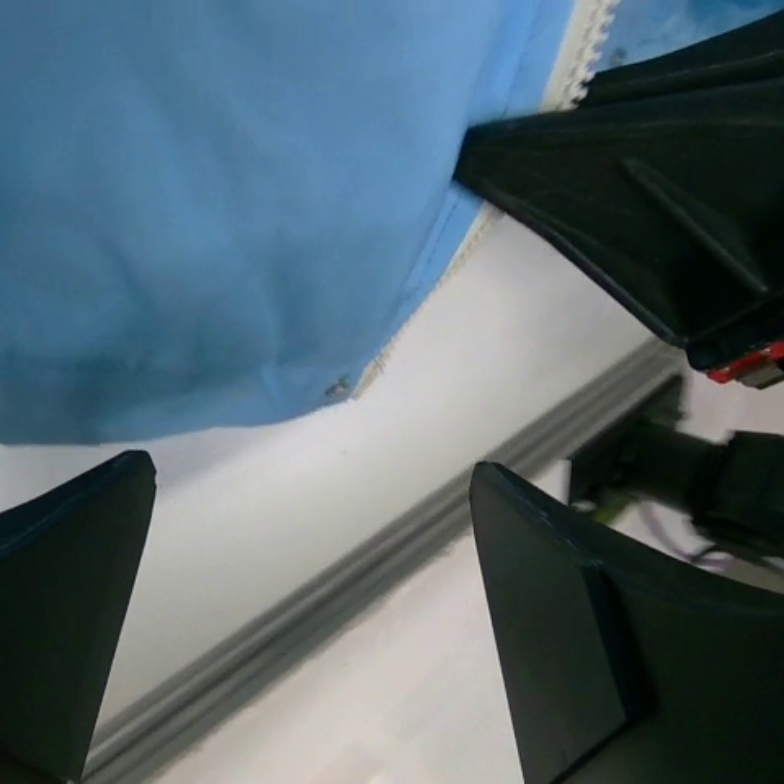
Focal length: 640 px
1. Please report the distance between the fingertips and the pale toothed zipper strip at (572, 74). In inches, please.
4.3 inches
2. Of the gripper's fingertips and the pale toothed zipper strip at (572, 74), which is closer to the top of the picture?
the pale toothed zipper strip at (572, 74)
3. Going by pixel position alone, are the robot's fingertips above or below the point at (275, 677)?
above
